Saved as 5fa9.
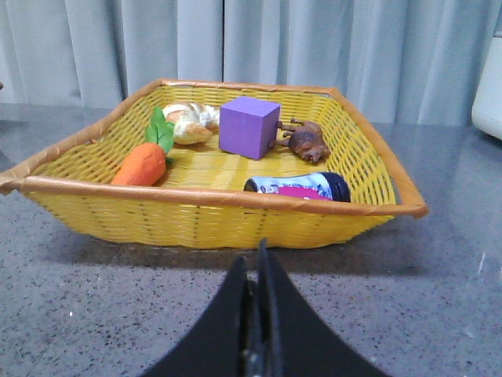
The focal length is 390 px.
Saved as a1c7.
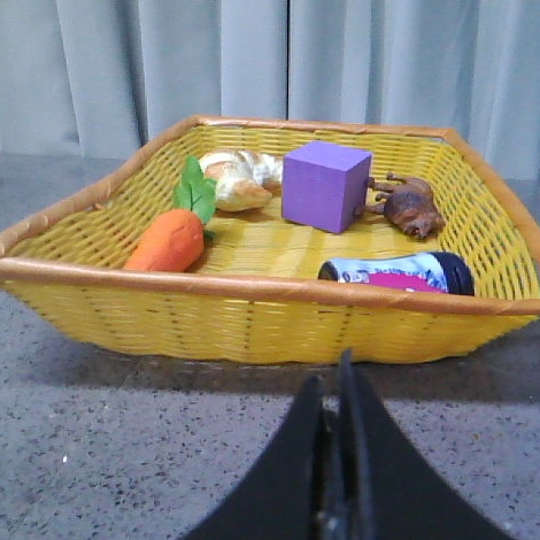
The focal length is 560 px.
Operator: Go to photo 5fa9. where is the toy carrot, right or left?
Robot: left
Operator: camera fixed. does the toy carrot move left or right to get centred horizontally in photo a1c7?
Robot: right
